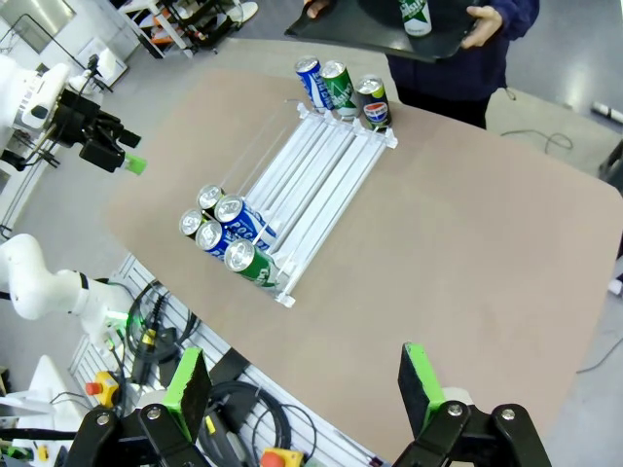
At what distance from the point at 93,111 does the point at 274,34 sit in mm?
2518

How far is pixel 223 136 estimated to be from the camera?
2.794 ft

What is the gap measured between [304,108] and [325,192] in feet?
0.734

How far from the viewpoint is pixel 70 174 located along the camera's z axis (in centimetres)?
287.8

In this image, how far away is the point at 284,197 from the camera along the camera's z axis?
2.298 feet

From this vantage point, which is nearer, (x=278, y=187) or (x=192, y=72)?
(x=278, y=187)

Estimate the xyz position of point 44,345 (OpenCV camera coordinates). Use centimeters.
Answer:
(-212.0, 81.9, 214.6)

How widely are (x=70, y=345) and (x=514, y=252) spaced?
8.624 ft

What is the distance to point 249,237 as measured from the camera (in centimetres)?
60.7

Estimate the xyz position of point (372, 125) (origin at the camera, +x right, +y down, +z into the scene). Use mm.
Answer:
(118, -231, 668)

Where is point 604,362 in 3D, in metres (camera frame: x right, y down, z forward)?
(1.191, 0.489, 1.025)

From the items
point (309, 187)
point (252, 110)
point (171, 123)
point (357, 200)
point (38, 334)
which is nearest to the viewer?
point (357, 200)

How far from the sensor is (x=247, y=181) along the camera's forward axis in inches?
29.90

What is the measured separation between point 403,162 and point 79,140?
552mm

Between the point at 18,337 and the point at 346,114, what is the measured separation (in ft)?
11.109

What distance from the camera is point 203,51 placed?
273.6cm

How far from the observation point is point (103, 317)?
842 millimetres

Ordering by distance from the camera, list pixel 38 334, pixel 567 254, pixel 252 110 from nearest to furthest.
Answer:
pixel 567 254 → pixel 252 110 → pixel 38 334

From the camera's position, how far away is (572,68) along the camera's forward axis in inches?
59.02

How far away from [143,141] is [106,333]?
2087 mm

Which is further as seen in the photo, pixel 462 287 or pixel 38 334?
pixel 38 334

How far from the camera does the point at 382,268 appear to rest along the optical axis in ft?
1.915

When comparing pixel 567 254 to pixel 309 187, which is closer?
pixel 567 254
